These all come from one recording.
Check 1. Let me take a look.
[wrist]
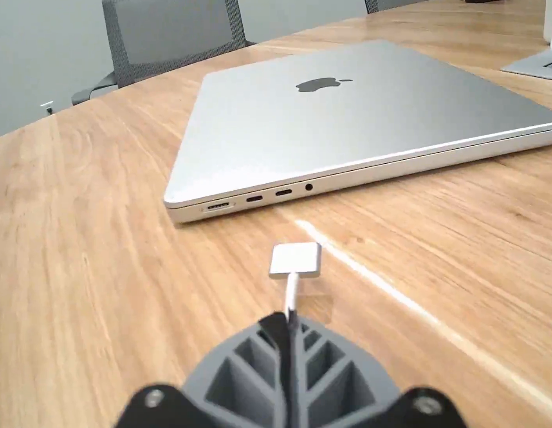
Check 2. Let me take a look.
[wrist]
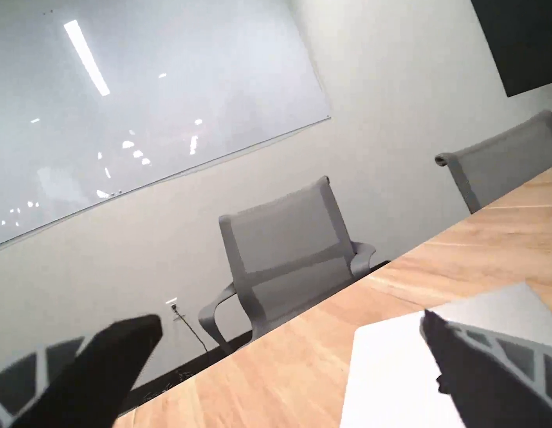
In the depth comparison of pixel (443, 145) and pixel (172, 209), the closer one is pixel (443, 145).
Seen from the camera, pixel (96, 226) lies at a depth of 220.9 centimeters.
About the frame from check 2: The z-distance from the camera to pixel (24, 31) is 214.0 centimeters.
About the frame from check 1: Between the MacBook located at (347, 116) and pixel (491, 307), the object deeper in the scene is the MacBook located at (347, 116).
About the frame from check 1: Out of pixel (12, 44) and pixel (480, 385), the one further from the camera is pixel (12, 44).
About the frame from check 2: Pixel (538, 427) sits 6.0 centimeters from the camera.
